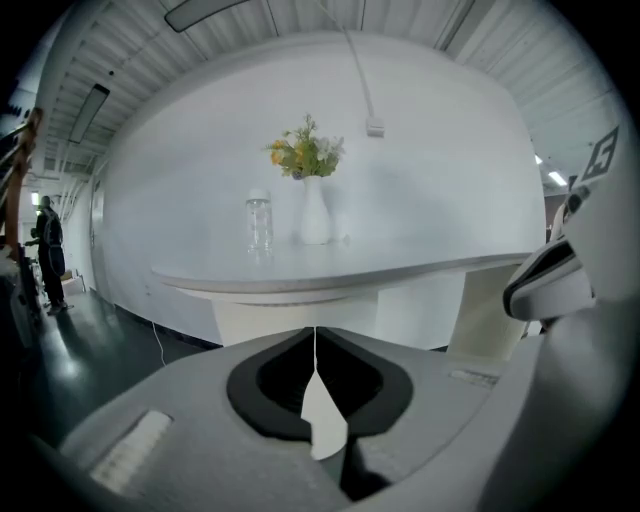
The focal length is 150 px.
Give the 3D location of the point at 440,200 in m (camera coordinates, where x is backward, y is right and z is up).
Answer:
(-0.645, 0.644, 0.283)

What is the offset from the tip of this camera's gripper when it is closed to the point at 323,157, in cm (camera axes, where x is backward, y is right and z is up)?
(-25.4, 0.5, 31.2)

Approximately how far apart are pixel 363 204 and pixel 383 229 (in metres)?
0.153

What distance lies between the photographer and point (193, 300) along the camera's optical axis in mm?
808

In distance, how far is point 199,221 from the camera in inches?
29.43

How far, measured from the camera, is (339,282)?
105mm

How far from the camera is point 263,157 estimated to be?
0.688 m

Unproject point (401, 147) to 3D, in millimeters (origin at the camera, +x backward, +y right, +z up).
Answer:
(-635, 434, 558)

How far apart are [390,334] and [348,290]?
829 millimetres

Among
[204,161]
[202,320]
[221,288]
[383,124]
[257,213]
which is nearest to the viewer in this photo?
[221,288]

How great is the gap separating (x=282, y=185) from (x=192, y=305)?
3.173 ft

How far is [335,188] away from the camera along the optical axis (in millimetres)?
683

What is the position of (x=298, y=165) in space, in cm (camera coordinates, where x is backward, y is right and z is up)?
(-39.9, -5.8, 25.7)

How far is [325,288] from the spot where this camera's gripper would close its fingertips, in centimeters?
2.9

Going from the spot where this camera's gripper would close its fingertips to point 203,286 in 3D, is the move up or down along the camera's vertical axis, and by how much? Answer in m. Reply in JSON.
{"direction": "up", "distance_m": 0.029}

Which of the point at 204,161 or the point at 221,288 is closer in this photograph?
the point at 221,288

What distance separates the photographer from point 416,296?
705mm

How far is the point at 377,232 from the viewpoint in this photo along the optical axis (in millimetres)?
688

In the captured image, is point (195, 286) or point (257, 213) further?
point (257, 213)

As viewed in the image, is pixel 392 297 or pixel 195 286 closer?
pixel 195 286

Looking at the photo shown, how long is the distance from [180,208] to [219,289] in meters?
1.095

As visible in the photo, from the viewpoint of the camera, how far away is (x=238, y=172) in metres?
0.704

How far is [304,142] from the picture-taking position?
13.77 inches

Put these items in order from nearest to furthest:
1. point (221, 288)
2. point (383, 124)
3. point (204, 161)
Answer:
point (221, 288)
point (383, 124)
point (204, 161)

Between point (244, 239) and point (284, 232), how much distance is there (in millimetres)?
222

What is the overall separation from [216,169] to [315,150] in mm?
717

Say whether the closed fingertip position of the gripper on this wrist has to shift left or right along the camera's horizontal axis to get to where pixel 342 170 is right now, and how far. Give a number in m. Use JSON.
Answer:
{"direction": "right", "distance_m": 0.108}
